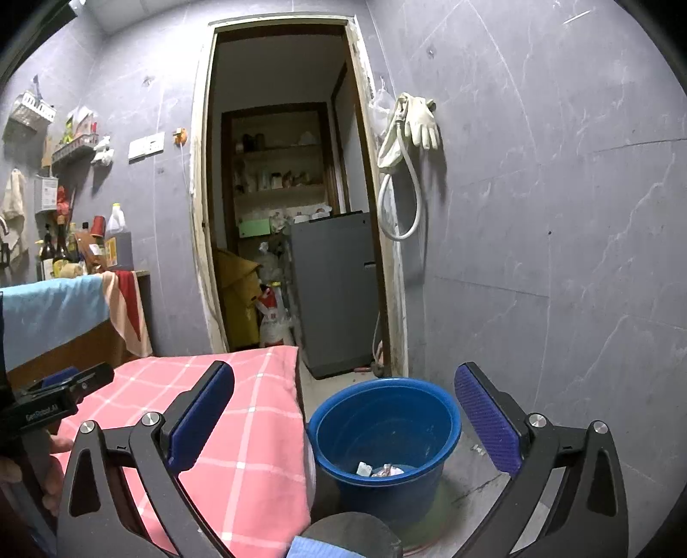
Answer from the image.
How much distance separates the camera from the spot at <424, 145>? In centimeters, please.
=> ~70.1 cm
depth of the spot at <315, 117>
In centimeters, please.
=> ~207.6 cm
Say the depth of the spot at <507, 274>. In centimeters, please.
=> ~58.6 cm
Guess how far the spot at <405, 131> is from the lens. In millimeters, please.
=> ~744 mm
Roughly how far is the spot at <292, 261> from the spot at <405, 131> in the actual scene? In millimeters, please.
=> ~822 mm
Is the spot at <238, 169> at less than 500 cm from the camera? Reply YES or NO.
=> YES
